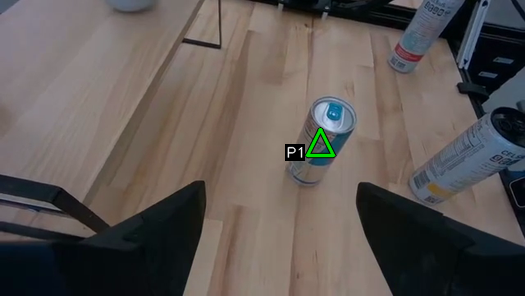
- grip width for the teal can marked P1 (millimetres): 50
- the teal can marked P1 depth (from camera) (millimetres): 294
